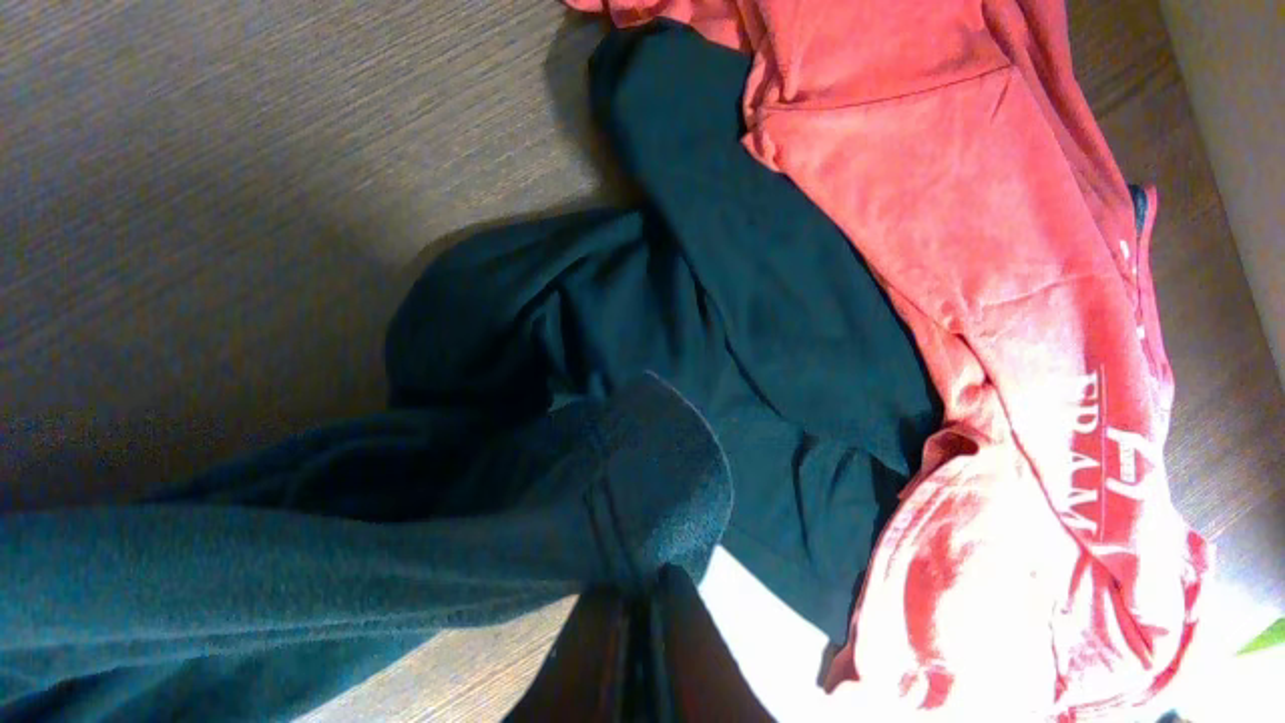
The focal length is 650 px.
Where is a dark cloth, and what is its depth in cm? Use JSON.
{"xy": [711, 290], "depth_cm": 31.0}
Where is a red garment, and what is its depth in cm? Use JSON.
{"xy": [920, 119], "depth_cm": 31.8}
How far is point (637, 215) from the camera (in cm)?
30.9
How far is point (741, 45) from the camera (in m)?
0.302
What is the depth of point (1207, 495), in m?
0.431
